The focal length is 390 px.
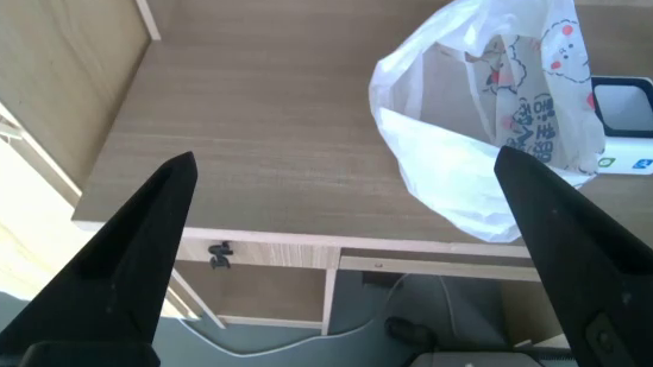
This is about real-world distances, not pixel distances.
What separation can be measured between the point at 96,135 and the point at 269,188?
256 millimetres

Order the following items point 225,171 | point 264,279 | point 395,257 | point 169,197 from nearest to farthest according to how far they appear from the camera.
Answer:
1. point 169,197
2. point 225,171
3. point 395,257
4. point 264,279

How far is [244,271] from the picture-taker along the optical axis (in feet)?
3.397

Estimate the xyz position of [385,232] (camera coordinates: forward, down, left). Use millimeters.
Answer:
(453, 56, -65)

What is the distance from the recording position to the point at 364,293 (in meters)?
1.129

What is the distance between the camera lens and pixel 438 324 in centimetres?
109.1

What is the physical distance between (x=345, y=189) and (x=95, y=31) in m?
0.381

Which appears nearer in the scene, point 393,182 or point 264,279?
point 393,182

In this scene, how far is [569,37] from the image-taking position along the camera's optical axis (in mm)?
484

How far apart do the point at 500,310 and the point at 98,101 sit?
1092 mm

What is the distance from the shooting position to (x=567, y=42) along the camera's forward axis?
1.593 feet

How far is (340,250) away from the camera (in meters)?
0.524

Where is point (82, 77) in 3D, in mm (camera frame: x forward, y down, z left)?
(482, -133, 309)

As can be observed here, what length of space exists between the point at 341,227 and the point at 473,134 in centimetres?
22.6

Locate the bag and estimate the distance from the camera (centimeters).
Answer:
[488,113], 55.8 centimeters

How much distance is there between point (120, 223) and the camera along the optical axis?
0.292ft

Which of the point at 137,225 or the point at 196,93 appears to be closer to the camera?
the point at 137,225

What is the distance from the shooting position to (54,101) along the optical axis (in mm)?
440
